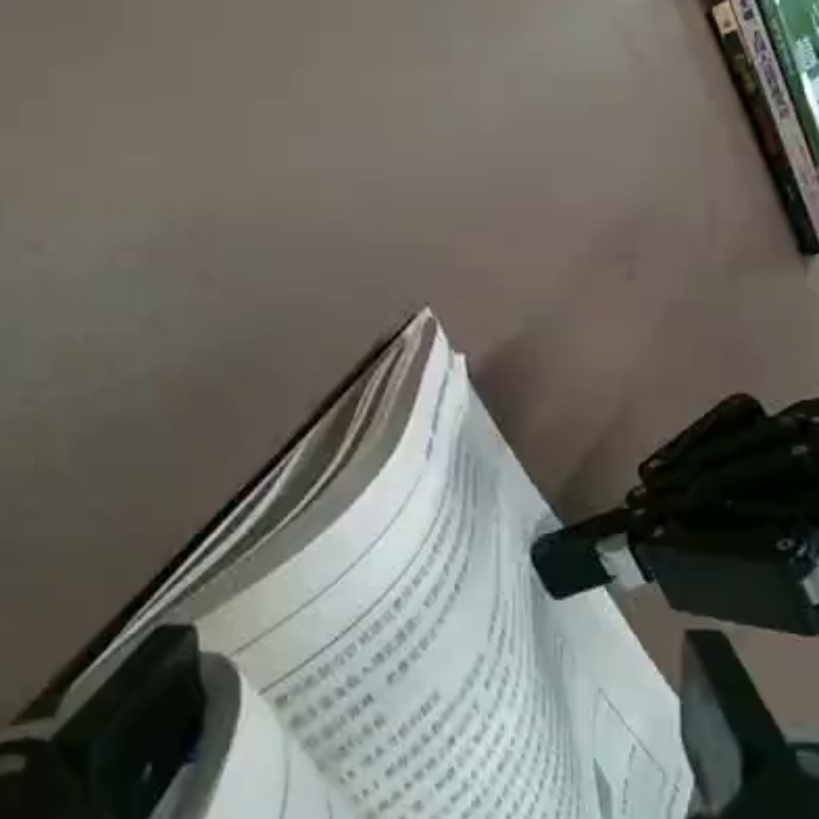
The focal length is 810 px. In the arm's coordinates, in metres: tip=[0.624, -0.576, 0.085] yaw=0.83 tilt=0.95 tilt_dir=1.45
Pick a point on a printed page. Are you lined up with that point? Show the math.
Printed page: pixel (253, 803)
Where the gripper would land if lowered vertically: (284, 647)
Offset right in the image: about -0.021 m
Offset up in the image: about -0.029 m
Image right, in the arm's axes = (cos(yaw), sin(yaw)) = (cos(0.83), sin(0.83)) = (0.675, 0.738)
Image up, in the arm's axes = (-sin(yaw), cos(yaw)) = (-0.738, 0.675)
Move = offset right * image right + offset up * image up = -0.021 * (0.675, 0.738) + (-0.029) * (-0.738, 0.675) = (0.007, -0.035) m
Goal = tip + move = (0.624, -0.576) + (0.007, -0.035) = (0.631, -0.611) m
Length of the move = sqrt(0.007^2 + (-0.035)^2) = 0.036 m
Lined up (within 0.02 m)? 0.036 >= 0.02, so no
